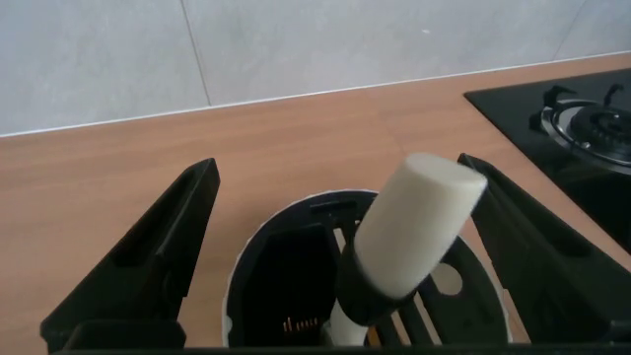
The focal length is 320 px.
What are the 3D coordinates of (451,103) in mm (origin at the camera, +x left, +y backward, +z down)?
(-272, -642, -160)

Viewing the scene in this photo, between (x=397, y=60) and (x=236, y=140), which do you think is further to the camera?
(x=397, y=60)

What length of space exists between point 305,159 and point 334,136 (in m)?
0.079

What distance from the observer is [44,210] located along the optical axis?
41.9 cm

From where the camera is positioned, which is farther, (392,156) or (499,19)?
(499,19)

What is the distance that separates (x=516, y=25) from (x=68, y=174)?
875 mm

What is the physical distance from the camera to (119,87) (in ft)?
1.829

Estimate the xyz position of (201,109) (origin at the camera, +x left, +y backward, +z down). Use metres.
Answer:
(0.209, -0.589, -0.134)

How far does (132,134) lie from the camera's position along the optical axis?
1.744ft

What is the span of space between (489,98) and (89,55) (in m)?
0.732

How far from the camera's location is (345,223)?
18.9cm

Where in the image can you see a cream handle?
(419, 227)

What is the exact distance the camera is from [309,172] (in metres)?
0.487

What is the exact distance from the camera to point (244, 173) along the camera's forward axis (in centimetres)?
47.9

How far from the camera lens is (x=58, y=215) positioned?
0.415 m

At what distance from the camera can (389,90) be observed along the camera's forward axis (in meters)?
0.667

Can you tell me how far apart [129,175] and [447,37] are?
25.28 inches

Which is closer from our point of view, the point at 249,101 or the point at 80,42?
the point at 80,42
